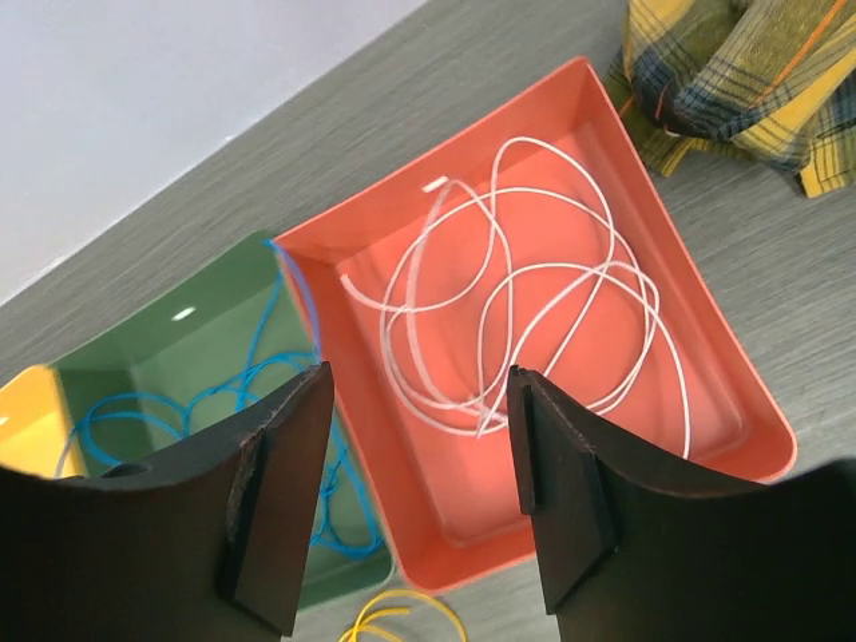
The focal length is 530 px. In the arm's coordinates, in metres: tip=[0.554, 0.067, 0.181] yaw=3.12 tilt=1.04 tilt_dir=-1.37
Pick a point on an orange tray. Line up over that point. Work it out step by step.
Orange tray: pixel (444, 488)
Going straight down, the gripper lands at: (524, 386)
Offset right in the picture ≈ -0.047 m
Offset up in the picture ≈ -0.060 m
Picture right, in the arm's axes = (cos(yaw), sin(yaw)) = (cos(3.12), sin(3.12)) = (-1.000, 0.022)
Picture up, in the arm's axes = (-sin(yaw), cos(yaw)) = (-0.022, -1.000)
Move = offset right × picture right + offset up × picture up = -0.047 × (-1.000, 0.022) + (-0.060) × (-0.022, -1.000) = (0.048, 0.059) m
New position = tip + move = (0.554, 0.067) + (0.048, 0.059) = (0.602, 0.126) m
Length of the move = √(0.048² + 0.059²) = 0.076 m
Already lined up (within 0.02 m)? 0.076 ≥ 0.02, so no
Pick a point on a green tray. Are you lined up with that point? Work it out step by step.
Green tray: pixel (153, 353)
Going straight down, the gripper lands at: (524, 386)
Offset right in the picture ≈ -0.267 m
Offset up in the picture ≈ 0.021 m
Picture right, in the arm's axes = (cos(yaw), sin(yaw)) = (cos(3.12), sin(3.12)) = (-1.000, 0.022)
Picture up, in the arm's axes = (-sin(yaw), cos(yaw)) = (-0.022, -1.000)
Move = offset right × picture right + offset up × picture up = -0.267 × (-1.000, 0.022) + 0.021 × (-0.022, -1.000) = (0.267, -0.027) m
New position = tip + move = (0.554, 0.067) + (0.267, -0.027) = (0.821, 0.040) m
Length of the move = √(0.267² + (-0.027)²) = 0.268 m
Lined up (within 0.02 m)? 0.268 ≥ 0.02, so no
